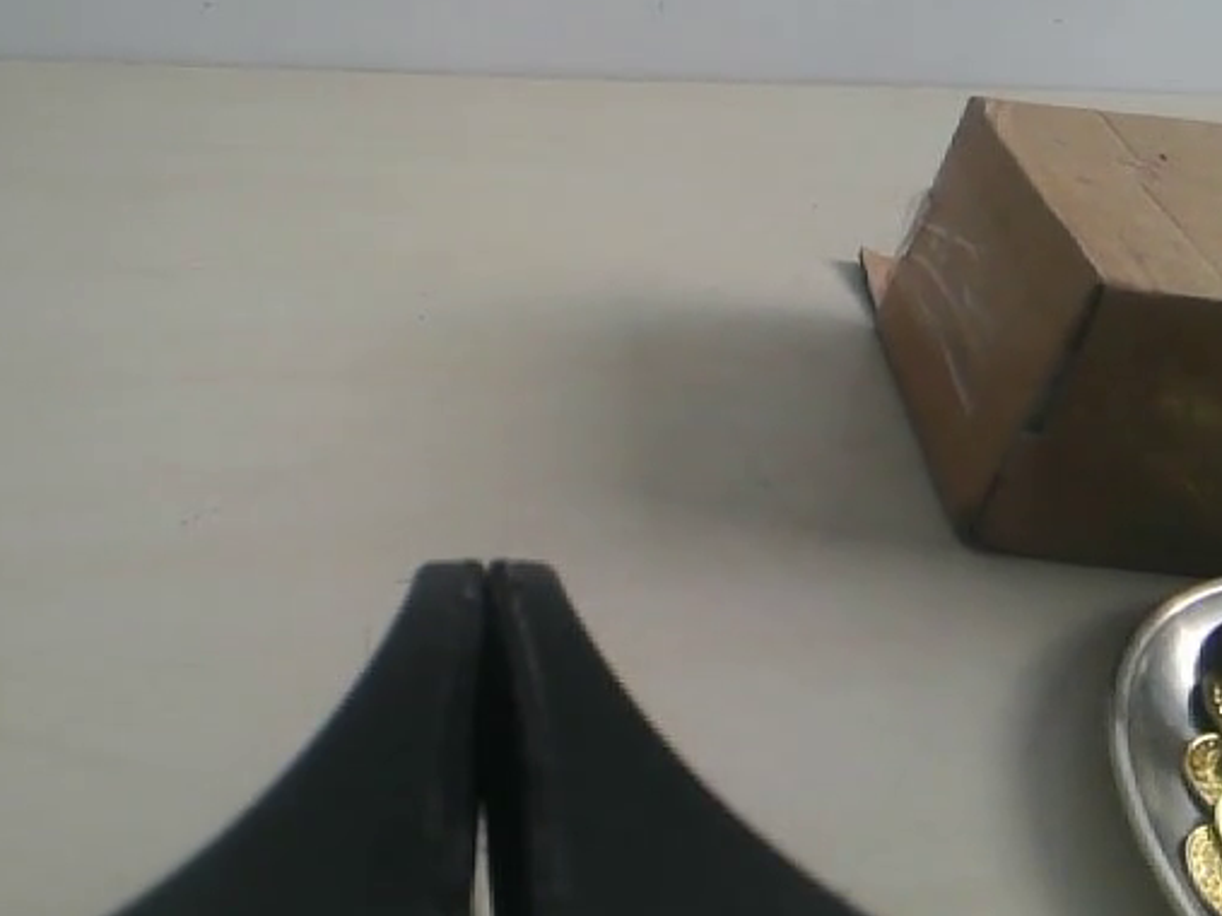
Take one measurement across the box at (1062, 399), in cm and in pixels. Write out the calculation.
Physical span ≈ 16.5 cm
Endpoints: (1062, 109), (1062, 558)
Span in the image = 558 - 109 = 449 px
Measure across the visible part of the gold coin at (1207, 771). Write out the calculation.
Physical span ≈ 2.0 cm
Endpoints: (1201, 736), (1214, 803)
Span in the image = √((1214 - 1201)² + (803 - 736)²) = 68 px
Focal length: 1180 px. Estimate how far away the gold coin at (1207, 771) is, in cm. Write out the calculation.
Depth = focal length × physical span / span in the image = 1180 × 2.0 / 68 = 34.7 cm
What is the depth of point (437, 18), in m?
0.67
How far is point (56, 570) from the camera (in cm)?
35.7
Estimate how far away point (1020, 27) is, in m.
0.73
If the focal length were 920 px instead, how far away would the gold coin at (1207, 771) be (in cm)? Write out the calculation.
Depth = focal length × physical span / span in the image = 920 × 2.0 / 68 = 27.1 cm
